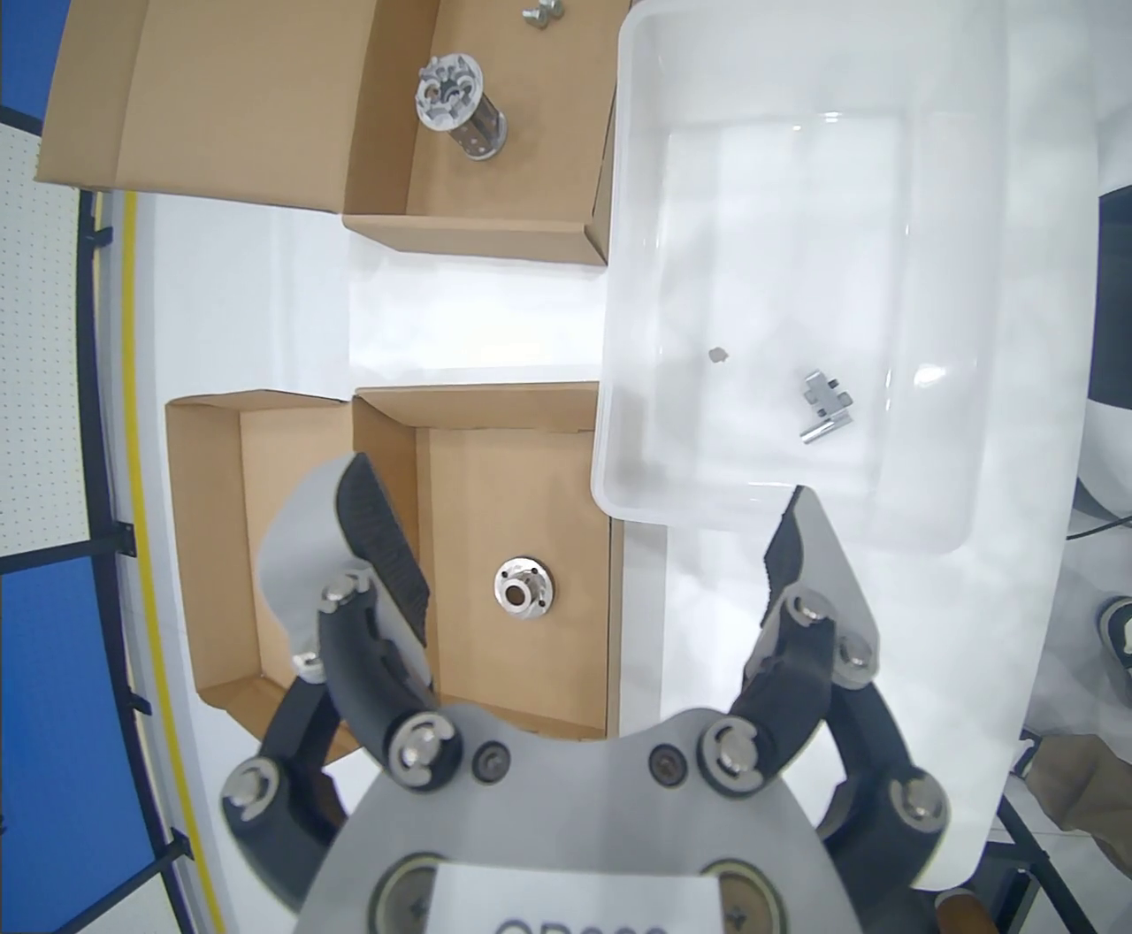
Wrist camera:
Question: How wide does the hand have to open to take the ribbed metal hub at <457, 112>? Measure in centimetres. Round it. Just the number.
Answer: 5

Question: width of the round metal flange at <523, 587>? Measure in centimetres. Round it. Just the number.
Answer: 5

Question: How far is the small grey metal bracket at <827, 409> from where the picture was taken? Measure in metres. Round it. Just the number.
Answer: 0.29

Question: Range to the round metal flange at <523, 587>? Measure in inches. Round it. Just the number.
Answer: 14

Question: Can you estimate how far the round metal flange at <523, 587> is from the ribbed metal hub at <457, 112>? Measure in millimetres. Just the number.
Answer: 366

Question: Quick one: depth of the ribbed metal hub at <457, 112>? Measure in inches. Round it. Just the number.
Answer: 12

